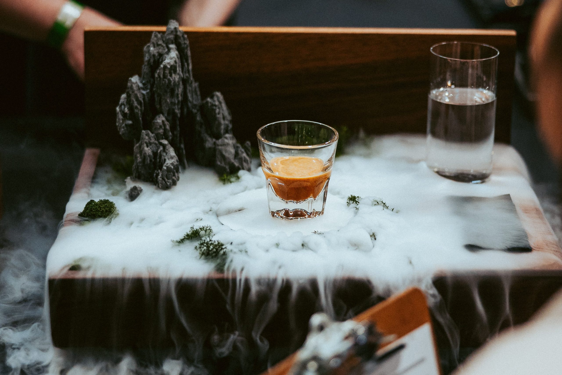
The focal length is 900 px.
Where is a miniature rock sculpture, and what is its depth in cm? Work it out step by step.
Position in the image: (176, 116)
Endpoints: (152, 33), (220, 174)
Size in pixels = sqrt((220 - 152)^2 + (174 - 33)^2) = 157 px
True size ≈ 15.1 cm
Depth = focal length * true size / size in pixels = 900 * 15.1 / 157 = 86.6 cm
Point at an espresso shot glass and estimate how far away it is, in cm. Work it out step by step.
Position in the image: (296, 166)
Endpoints: (295, 218), (298, 120)
Size in pixels = sqrt((298 - 295)^2 + (218 - 120)^2) = 98 px
True size ≈ 8.7 cm
Depth = focal length * true size / size in pixels = 900 * 8.7 / 98 = 79.9 cm
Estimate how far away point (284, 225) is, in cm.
80.4
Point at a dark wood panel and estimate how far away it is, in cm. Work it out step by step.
Position in the image: (297, 73)
Endpoints: (88, 73), (510, 77)
Size in pixels = sqrt((510 - 88)^2 + (77 - 73)^2) = 422 px
True size ≈ 43.8 cm
Depth = focal length * true size / size in pixels = 900 * 43.8 / 422 = 93.4 cm
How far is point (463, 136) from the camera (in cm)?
87.7
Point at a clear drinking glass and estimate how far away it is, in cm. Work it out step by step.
Position in the image: (461, 110)
Endpoints: (460, 181), (463, 42)
Size in pixels = sqrt((463 - 460)^2 + (181 - 42)^2) = 139 px
True size ≈ 13.5 cm
Depth = focal length * true size / size in pixels = 900 * 13.5 / 139 = 87.4 cm
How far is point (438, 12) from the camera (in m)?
1.226
